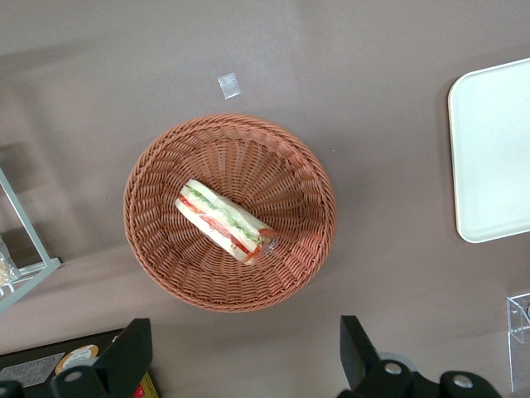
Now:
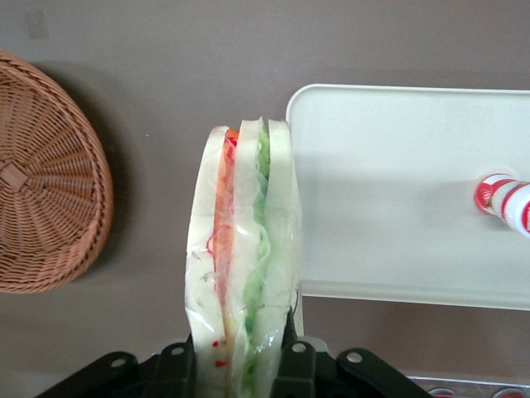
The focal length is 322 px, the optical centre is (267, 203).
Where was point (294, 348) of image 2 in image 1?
on the gripper
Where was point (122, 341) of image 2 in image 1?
[328, 326]
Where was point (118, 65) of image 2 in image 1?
[302, 100]
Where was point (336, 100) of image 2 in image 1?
[483, 81]
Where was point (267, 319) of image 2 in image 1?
out of view
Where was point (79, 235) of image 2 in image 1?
[287, 248]
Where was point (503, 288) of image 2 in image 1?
out of view
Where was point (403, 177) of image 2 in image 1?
out of view
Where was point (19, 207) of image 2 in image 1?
hidden
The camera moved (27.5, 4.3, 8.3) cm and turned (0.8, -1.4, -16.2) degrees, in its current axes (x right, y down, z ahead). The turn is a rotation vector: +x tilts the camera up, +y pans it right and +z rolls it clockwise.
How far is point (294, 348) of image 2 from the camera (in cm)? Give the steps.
In image 1: it moves with the camera, so can't triangulate
Estimated depth ≈ 11.4 cm
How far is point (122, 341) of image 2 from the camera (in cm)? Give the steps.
In image 1: (328, 326)
Lens distortion: small
Corrected for the turn = (328, 326) rotated by (-0.8, 1.4, 16.2) degrees = (299, 345)
Shift in x = 299 - 122 = 177 px
Pixels from centre = 299 - 267 = 32 px
Depth = (focal length × move right - pixels from centre × move ahead) / shift = (322 × 27.5 - 32 × 8.3) / 177 = (8855 - 265.6) / 177 = 8589.4 / 177 = 48.5 cm
